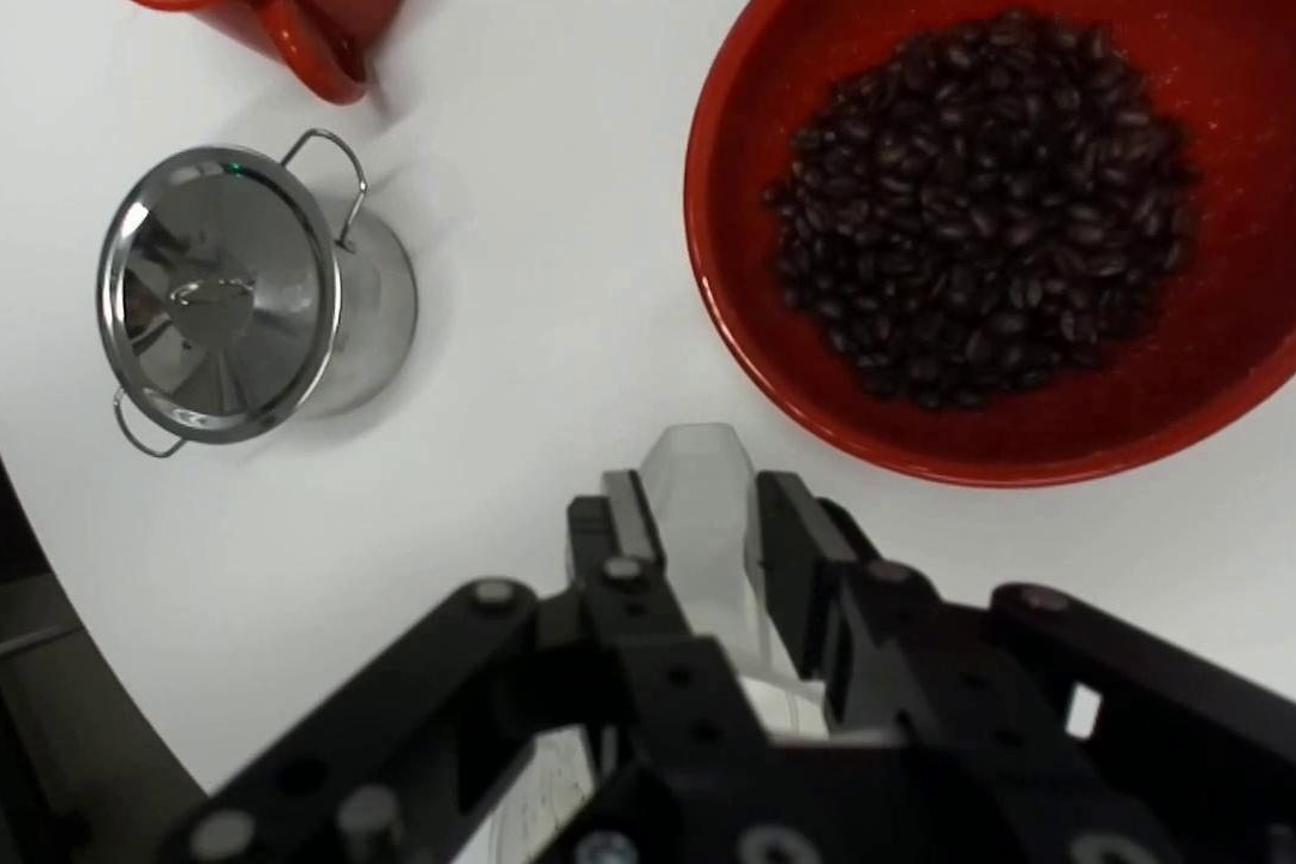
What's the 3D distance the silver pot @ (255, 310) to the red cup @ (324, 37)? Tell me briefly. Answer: About 9.6 cm.
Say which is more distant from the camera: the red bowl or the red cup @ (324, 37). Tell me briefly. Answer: The red cup, by depth.
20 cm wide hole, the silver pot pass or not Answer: yes
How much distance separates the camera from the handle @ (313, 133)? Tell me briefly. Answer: That's 35.2 cm.
